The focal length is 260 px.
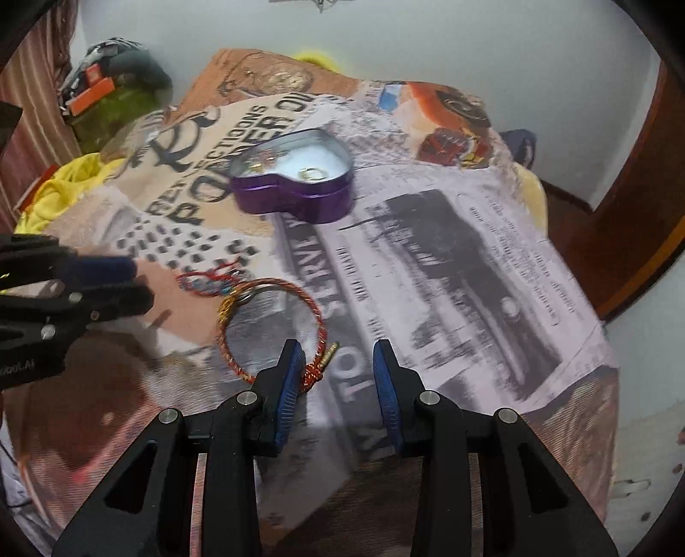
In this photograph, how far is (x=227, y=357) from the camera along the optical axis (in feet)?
0.403

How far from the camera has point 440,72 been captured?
0.922m

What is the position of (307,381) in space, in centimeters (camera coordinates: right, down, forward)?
(-1.2, 4.5, 11.5)

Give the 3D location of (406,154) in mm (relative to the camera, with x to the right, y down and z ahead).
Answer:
(85, -152, 277)

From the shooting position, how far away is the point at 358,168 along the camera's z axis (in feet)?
0.760

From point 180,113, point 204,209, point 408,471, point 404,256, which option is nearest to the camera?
point 408,471

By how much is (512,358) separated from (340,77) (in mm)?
798

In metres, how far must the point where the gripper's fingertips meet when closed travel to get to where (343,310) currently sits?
0.024

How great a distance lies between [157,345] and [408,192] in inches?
8.40

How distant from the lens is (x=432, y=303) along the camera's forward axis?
13.8cm

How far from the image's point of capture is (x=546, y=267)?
0.531ft

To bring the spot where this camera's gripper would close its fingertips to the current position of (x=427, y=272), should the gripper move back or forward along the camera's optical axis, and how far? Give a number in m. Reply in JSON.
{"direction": "forward", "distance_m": 0.023}

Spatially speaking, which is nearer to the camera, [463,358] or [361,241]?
[463,358]

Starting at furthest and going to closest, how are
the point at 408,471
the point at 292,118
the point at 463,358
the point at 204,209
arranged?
the point at 292,118 → the point at 204,209 → the point at 463,358 → the point at 408,471

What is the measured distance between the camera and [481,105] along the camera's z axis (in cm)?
49.7

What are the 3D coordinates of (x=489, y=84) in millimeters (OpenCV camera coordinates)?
(805, -1028, 888)

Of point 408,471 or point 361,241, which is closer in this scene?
point 408,471

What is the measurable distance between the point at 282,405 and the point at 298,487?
4.2cm

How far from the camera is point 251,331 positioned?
0.434 ft

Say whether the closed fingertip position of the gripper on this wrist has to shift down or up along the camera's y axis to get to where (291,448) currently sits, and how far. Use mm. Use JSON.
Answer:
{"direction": "down", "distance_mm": 33}

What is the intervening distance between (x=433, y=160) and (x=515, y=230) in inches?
5.76

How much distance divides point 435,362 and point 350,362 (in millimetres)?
41

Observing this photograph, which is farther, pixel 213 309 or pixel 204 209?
pixel 204 209

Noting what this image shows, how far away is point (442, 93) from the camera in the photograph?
496 mm

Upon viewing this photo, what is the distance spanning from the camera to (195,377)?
114 millimetres

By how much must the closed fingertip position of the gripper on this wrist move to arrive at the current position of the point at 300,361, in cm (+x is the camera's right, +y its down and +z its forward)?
(-1.6, -0.3, -1.9)

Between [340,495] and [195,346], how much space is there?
10.2 cm
